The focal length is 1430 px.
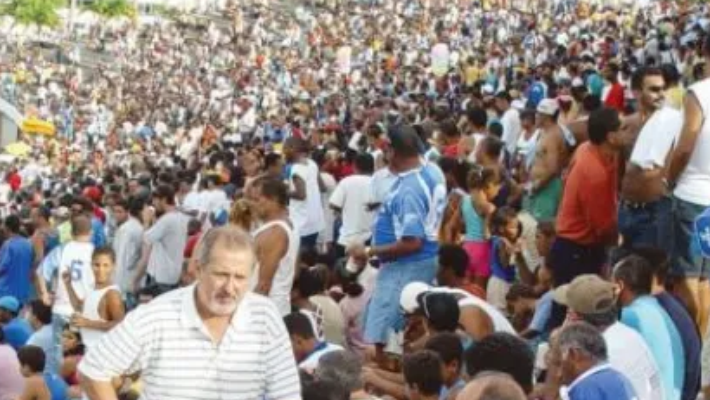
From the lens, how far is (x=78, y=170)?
33.7 meters

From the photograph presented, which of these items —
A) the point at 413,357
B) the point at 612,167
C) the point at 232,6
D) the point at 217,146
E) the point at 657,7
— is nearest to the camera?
the point at 413,357

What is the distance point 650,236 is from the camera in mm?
8947

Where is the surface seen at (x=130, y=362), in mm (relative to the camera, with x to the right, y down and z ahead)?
(-818, 594, 5148)

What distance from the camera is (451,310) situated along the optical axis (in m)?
7.68

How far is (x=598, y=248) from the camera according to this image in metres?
9.32

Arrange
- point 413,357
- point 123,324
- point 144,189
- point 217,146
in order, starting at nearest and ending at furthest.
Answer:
point 123,324, point 413,357, point 144,189, point 217,146

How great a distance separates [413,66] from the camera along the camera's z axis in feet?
115

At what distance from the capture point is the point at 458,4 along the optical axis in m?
48.7

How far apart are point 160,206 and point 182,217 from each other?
91 centimetres

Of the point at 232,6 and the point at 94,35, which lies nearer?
the point at 232,6

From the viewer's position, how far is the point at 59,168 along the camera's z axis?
36.9 m

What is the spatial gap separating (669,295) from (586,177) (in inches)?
72.3

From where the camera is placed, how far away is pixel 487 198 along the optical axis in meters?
10.8

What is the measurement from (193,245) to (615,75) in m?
5.93

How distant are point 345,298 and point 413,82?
19759mm

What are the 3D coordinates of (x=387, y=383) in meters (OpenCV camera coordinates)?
(0.17, 1.00, 7.72)

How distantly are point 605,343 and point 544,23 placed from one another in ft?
109

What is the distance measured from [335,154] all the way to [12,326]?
488 cm

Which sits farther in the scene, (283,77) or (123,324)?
(283,77)

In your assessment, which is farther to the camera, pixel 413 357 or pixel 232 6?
pixel 232 6

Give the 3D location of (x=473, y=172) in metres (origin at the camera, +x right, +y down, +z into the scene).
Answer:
(0.88, -0.20, 10.68)

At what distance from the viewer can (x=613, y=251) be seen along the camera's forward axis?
8.97 meters
